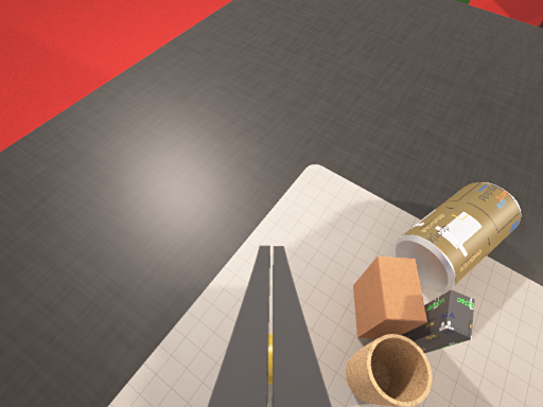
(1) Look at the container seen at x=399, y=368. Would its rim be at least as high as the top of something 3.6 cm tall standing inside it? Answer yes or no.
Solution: Yes.
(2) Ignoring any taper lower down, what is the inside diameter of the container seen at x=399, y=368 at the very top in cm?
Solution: ~4.1 cm.
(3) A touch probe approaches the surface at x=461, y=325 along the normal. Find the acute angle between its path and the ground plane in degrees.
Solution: ~90°.
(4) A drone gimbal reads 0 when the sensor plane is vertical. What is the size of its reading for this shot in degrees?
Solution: ~57°.
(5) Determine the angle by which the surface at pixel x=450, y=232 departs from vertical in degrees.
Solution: ~81°.
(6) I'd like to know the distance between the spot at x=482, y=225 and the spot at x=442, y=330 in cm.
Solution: ~13.0 cm.
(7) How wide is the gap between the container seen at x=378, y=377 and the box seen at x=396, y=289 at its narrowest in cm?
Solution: ~0.9 cm.
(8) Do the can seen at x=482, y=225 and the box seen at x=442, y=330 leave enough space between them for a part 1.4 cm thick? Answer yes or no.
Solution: Yes.
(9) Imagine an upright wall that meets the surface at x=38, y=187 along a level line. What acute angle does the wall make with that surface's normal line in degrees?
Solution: ~0°.
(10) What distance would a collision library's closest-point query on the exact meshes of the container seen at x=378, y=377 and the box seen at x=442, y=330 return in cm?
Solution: ~1.6 cm.
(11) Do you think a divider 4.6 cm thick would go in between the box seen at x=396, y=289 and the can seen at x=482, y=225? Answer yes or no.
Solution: No.
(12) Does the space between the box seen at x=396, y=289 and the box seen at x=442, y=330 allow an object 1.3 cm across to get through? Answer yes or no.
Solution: No.
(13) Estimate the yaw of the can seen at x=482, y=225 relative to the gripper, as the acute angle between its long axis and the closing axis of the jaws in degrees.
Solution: ~37°.
